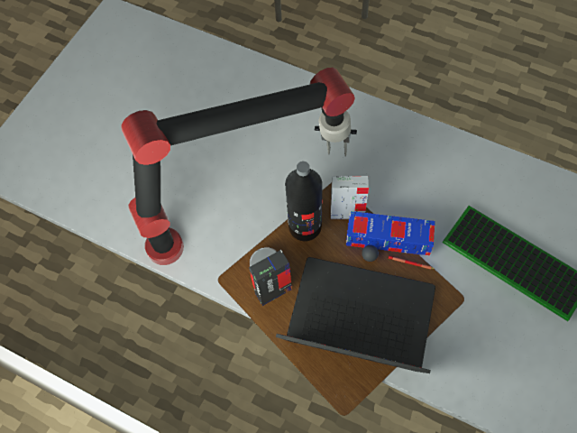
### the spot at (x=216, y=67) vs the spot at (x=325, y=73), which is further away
The more distant is the spot at (x=216, y=67).

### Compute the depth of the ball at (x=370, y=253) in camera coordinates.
Looks like 1.7 m.

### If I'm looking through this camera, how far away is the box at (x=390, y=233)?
Estimated at 1.7 m.

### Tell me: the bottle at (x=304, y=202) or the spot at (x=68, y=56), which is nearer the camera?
It looks like the bottle at (x=304, y=202) is nearer.

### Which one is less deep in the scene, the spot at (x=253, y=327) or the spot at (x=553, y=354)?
Closer: the spot at (x=553, y=354)

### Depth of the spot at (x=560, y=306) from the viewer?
I'd say 1.7 m.

